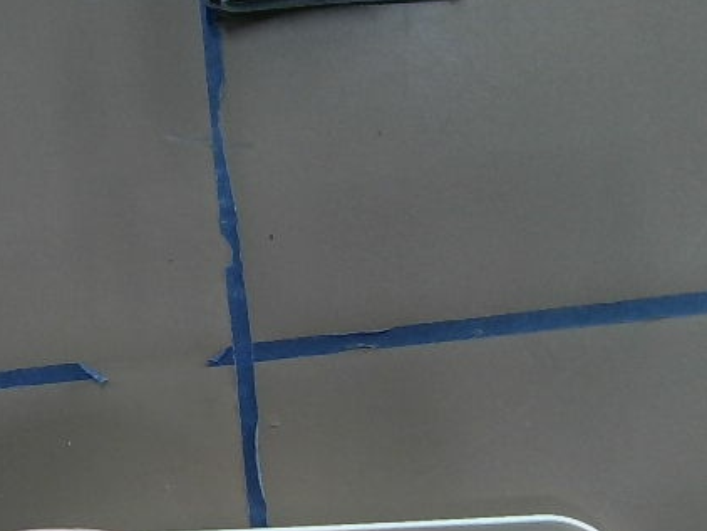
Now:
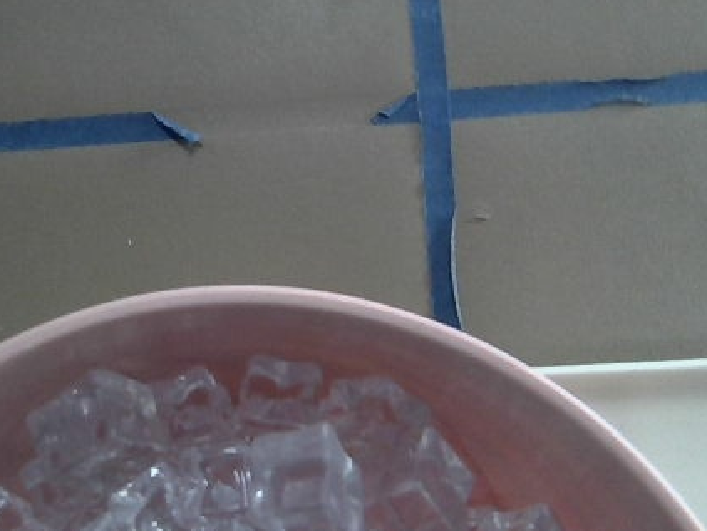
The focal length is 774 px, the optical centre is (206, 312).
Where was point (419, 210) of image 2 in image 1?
[236, 420]
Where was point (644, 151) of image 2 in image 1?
[375, 379]
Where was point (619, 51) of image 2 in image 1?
[358, 313]
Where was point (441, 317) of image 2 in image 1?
[252, 487]
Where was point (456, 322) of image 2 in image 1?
[259, 493]
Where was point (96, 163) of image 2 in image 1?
[49, 395]
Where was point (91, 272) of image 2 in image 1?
[49, 461]
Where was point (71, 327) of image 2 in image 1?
out of view
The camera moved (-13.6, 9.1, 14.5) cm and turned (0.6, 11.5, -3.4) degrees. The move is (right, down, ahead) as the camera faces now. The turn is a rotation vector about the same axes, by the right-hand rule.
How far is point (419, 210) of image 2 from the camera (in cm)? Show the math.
Same point in image 1: (236, 420)
Lens distortion: small
With the camera's turn undone = (236, 420) rotated by (-0.6, -11.5, 3.4) degrees = (73, 427)
Shift in x = 73 - 419 = -346 px
Pixels from centre = 73 - 206 = -133 px
Depth = (focal length · move right - pixels from centre · move ahead) / shift = (774 · (-13.6) - (-133) · 14.5) / (-346) = (-10526.4 - (-1928.5)) / (-346) = -8597.9 / (-346) = 24.8 cm
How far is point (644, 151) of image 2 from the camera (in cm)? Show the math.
Same point in image 1: (375, 379)
Lens distortion: small
With the camera's turn undone = (375, 379) rotated by (-0.6, -11.5, 3.4) degrees = (213, 391)
Shift in x = 213 - 644 = -431 px
Pixels from centre = 213 - 206 = 7 px
Depth = (focal length · move right - pixels from centre · move ahead) / shift = (774 · (-13.6) - 7 · 14.5) / (-431) = (-10526.4 - 101.5) / (-431) = -10627.9 / (-431) = 24.7 cm
